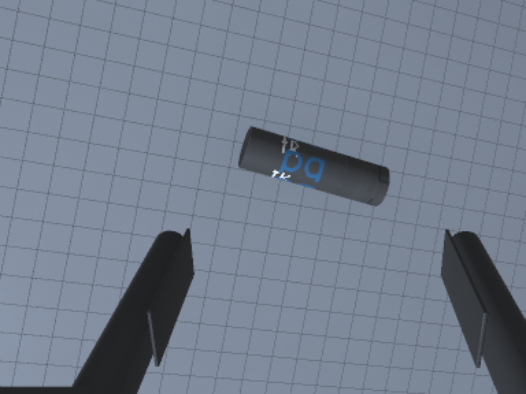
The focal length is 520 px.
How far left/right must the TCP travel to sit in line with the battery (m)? Left: 0.001 metres
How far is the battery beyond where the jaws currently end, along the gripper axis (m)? 0.038 metres
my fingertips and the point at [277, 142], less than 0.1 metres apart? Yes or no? Yes
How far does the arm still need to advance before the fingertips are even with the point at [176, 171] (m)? 0.040 metres
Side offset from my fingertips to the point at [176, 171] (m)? Left: 0.047 metres
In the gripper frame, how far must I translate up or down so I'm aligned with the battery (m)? Up: 0.008 metres
